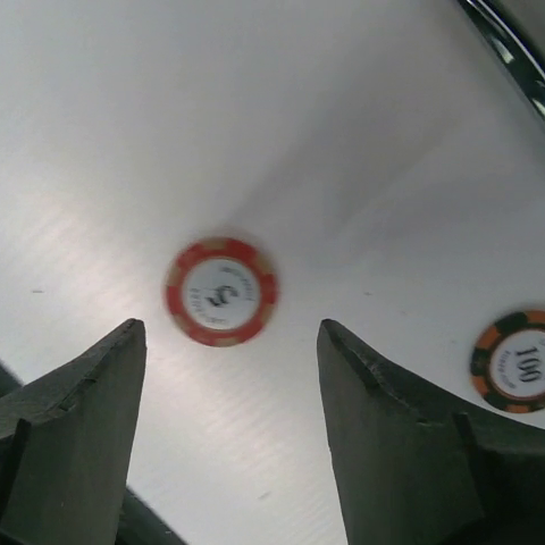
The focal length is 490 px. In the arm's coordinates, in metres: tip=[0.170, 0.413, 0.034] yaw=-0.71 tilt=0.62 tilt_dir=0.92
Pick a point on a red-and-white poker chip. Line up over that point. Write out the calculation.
Red-and-white poker chip: pixel (220, 283)
Where the gripper would land: (234, 299)
Error right in the image ≈ -0.005 m
Error up in the image ≈ 0.006 m
Image right, in the arm's axes = (cos(yaw), sin(yaw)) = (cos(-0.71), sin(-0.71)) = (0.758, -0.652)
Image up, in the arm's axes = (-sin(yaw), cos(yaw)) = (0.652, 0.758)
Move = error right × image right + error up × image up = -0.005 × (0.758, -0.652) + 0.006 × (0.652, 0.758) = (0.000, 0.008) m
New position = tip + move = (0.170, 0.413) + (0.000, 0.008) = (0.170, 0.421) m
Length of the move = √(0.000² + 0.008²) = 0.008 m
Already lined up (within 0.02 m)? 0.008 < 0.02, so yes
